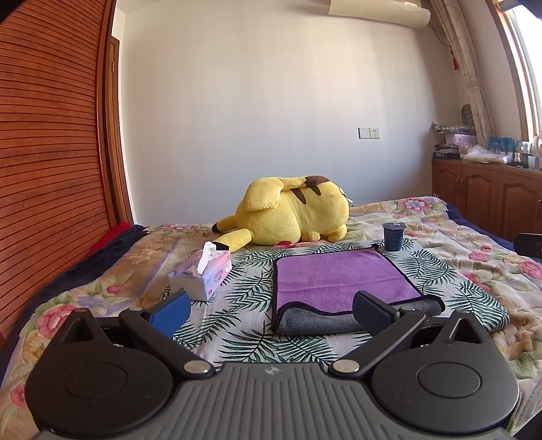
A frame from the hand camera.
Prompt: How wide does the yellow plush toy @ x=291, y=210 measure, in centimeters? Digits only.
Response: 21.1

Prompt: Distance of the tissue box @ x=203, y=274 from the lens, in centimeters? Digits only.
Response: 47.6

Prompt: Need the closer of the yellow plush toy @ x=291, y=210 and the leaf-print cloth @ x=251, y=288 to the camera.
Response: leaf-print cloth

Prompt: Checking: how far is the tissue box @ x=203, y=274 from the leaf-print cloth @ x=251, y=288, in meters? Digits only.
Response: 0.106

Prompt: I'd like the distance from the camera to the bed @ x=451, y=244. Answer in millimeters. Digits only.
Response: 661

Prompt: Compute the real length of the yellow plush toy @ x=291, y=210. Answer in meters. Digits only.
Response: 0.377

